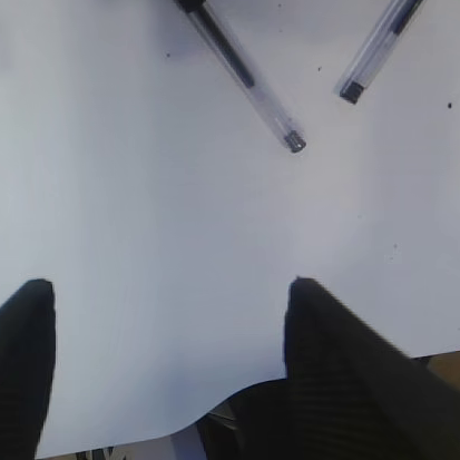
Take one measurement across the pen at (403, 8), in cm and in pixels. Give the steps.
Actual size ≈ 1.3 cm
Edge pixels: (392, 0), (414, 15)
Size in pixels = √((414 - 392)² + (15 - 0)²) = 27 px
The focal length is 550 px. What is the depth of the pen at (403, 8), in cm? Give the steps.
Distance = focal length · actual size / size in pixels = 550 · 1.3 / 27 = 26.5 cm
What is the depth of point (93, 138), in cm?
24.9
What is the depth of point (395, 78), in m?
0.27
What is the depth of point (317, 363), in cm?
9.8
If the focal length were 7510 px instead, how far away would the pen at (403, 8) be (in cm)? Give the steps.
Distance = focal length · actual size / size in pixels = 7510 · 1.3 / 27 = 361.6 cm
